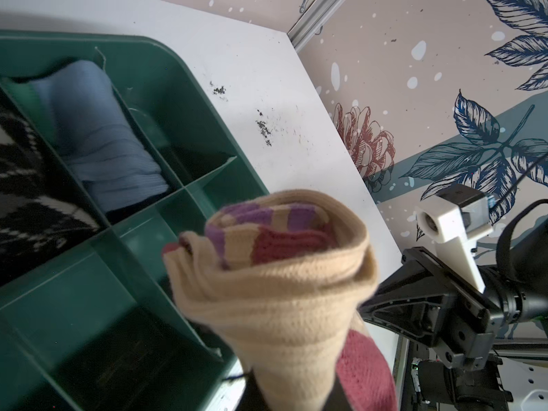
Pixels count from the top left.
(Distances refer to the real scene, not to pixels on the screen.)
distance from the spot at (148, 126) to the spot at (496, 150) is roughly 26.4 inches
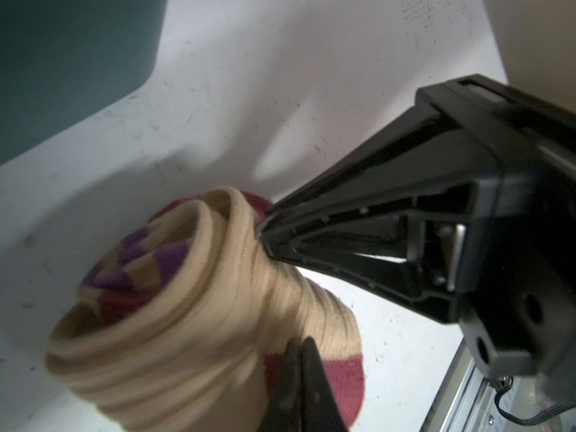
distance from the spot at (397, 279) to the spot at (466, 365) is roughly 10.1 inches
